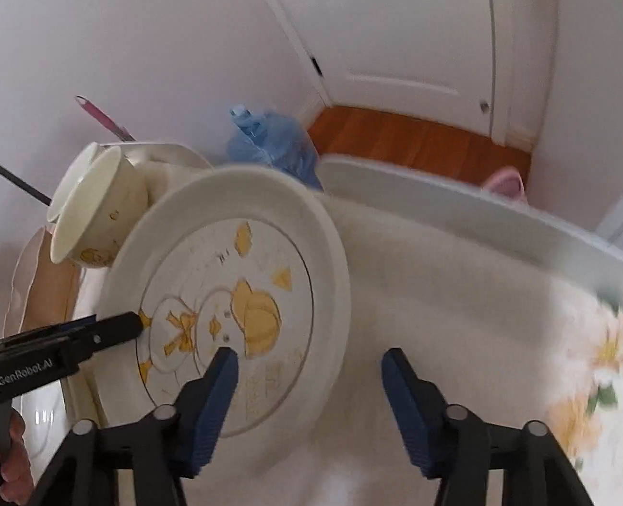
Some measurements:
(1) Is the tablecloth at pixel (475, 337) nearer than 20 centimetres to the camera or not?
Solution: yes
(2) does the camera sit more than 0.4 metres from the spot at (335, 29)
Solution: yes
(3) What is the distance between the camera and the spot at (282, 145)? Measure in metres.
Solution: 0.772 metres
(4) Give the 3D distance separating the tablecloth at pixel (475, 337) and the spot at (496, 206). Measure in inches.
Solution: 1.9 inches
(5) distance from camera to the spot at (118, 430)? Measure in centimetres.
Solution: 6.1 centimetres
